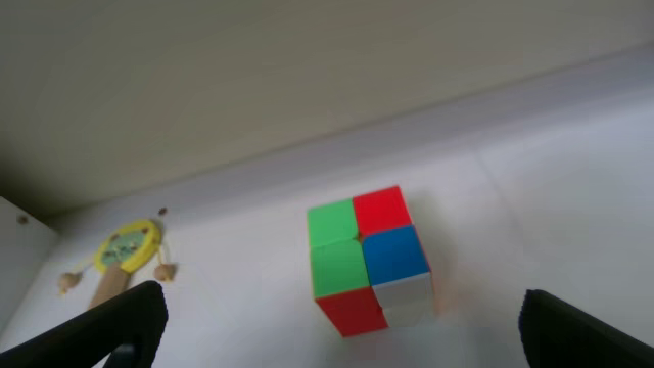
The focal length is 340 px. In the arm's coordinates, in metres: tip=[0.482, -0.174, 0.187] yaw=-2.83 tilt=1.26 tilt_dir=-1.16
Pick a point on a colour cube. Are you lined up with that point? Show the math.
Colour cube: at (370, 260)
Where the gripper would land, going straight down: below the picture
Gap right in the picture ≈ 0.007 m
Gap up in the picture ≈ 0.037 m
Picture right, in the arm's axes = (cos(yaw), sin(yaw)) = (cos(-2.83), sin(-2.83)) = (-0.952, -0.307)
Picture up, in the arm's axes = (-sin(yaw), cos(yaw)) = (0.307, -0.952)
Move = gap right × picture right + gap up × picture up = 0.007 × (-0.952, -0.307) + 0.037 × (0.307, -0.952) = (0.005, -0.037) m
Goal = tip + move = (0.482, -0.174) + (0.005, -0.037) = (0.487, -0.211) m
Distance to move = √(0.005² + (-0.037)²) = 0.037 m
Lined up (within 0.02 m)? 0.037 ≥ 0.02, so no
